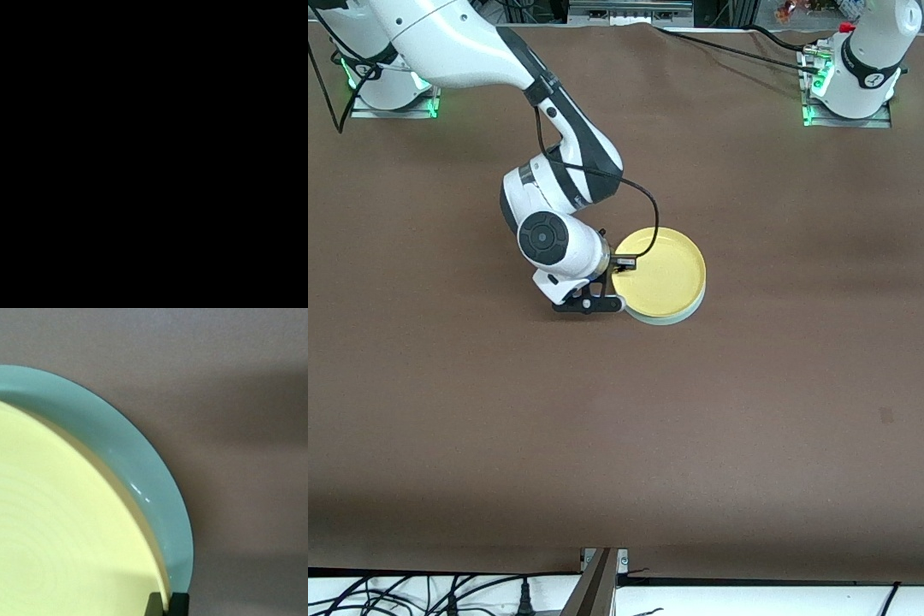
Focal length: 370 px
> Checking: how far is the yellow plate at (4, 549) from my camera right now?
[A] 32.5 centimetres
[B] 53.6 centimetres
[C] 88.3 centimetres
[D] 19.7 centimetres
[D] 19.7 centimetres
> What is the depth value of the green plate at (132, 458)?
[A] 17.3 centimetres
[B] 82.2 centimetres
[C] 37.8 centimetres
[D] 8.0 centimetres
[A] 17.3 centimetres
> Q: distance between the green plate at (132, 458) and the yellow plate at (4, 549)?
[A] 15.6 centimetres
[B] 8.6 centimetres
[B] 8.6 centimetres
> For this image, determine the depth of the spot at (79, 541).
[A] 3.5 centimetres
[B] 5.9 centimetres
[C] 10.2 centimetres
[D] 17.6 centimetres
[D] 17.6 centimetres
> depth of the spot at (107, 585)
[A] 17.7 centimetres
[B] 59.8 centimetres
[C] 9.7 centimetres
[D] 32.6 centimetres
[A] 17.7 centimetres
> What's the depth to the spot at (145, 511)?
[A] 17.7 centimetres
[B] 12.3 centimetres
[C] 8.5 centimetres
[A] 17.7 centimetres
